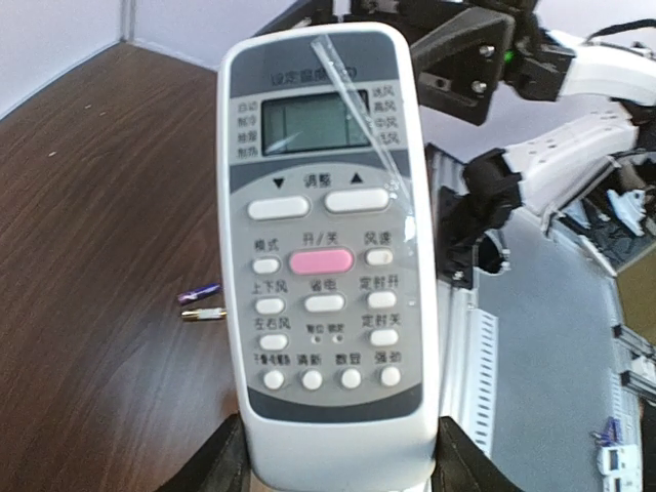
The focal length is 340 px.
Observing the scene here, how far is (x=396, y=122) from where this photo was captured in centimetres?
7.8

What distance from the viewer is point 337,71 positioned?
3.10 inches

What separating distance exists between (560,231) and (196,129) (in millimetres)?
767

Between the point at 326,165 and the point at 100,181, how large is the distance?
0.408 meters

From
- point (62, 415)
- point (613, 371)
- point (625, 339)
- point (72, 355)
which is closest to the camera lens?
point (62, 415)

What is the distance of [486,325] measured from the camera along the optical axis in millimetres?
446

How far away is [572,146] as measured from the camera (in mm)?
356

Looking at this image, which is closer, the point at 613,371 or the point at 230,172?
the point at 230,172

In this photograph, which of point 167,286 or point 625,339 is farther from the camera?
point 625,339

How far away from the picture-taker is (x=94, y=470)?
0.673ft

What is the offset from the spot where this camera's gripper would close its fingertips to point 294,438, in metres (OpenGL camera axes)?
(-0.012, 0.005, 0.011)

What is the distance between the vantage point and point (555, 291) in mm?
552

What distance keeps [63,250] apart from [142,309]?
121 millimetres

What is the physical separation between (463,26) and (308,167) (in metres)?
0.120

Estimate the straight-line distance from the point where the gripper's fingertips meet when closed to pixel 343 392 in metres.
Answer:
0.024

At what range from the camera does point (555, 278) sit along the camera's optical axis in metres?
0.576

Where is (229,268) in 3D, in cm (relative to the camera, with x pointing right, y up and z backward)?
(-2.7, -0.3, -8.3)

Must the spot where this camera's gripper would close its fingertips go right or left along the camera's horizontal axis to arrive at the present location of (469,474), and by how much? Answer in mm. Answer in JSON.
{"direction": "right", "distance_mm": 28}

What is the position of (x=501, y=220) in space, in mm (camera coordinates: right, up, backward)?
(224, 48, -430)

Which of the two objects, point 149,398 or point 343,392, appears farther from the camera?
point 149,398

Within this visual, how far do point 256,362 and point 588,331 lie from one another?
2.260ft

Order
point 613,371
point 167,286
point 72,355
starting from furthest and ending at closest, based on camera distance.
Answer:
point 613,371 → point 167,286 → point 72,355

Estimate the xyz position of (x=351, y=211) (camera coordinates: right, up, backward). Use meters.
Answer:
(0.003, 0.010, -0.079)

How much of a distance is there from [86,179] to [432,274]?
0.442 m

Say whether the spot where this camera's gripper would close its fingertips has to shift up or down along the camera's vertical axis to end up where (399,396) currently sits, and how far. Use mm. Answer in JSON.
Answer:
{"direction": "up", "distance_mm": 19}

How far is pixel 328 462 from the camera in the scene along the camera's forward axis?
8.2cm

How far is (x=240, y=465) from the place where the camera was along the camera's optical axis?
8.1 cm
